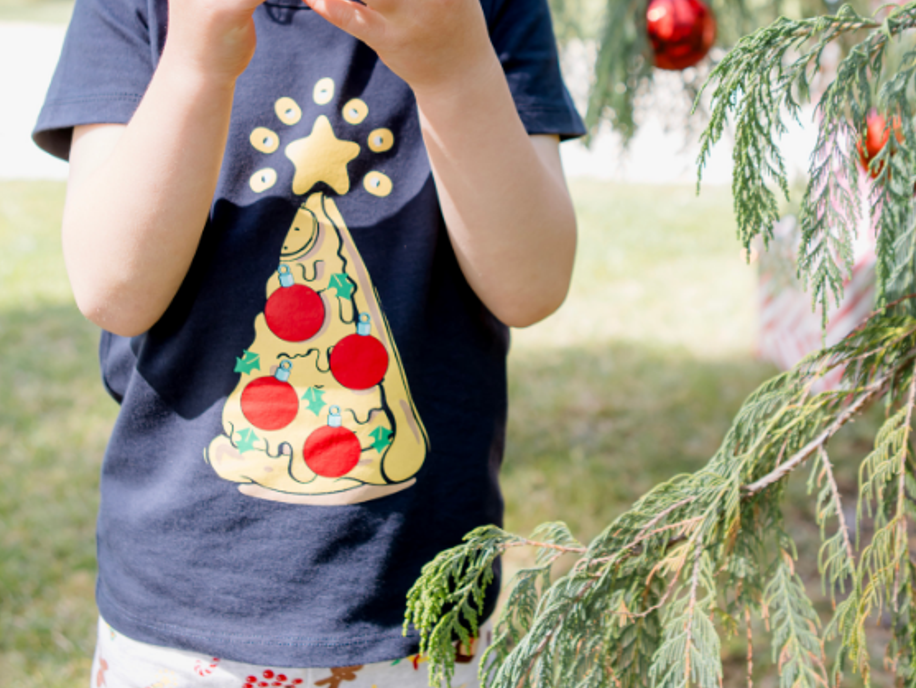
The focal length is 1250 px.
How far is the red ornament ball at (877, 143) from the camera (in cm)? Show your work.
Edges: (896, 114), (873, 178)
Real span ~ 5.3 cm
Apparent span = sqrt((896 - 873)**2 + (178 - 114)**2) = 68 px
Distance = focal length * real span / apparent span = 1250 * 5.3 / 68 = 97.4 cm
